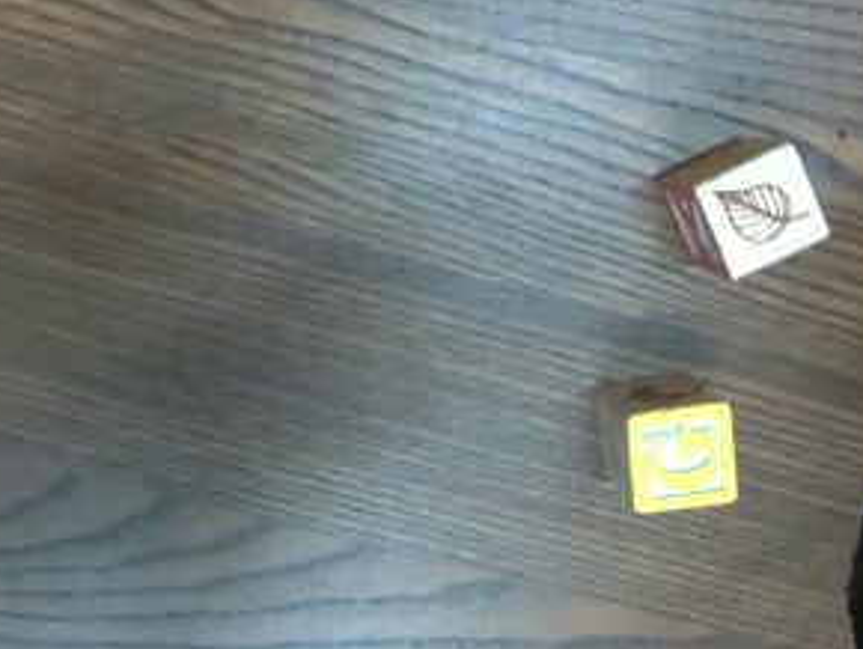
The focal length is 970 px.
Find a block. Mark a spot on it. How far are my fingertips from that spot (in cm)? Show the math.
Where the fingertips would meet: at (328, 538), depth ≈ 9.5 cm
Block: at (739, 194), depth ≈ 26.7 cm
Ahead = object depth - fingertip depth = 26.7 - 9.5 = 17.2 cm
Right of the fingertips ≈ 11.2 cm
Down from the fingertips ≈ -3.4 cm
Straight-line distance = sqrt(ahead^2 + right^2 + down^2) = sqrt(17.2^2 + 11.2^2 + (-3.4)^2) = 20.8 cm
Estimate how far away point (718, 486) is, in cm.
27.1
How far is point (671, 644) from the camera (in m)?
0.310
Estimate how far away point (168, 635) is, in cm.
30.6
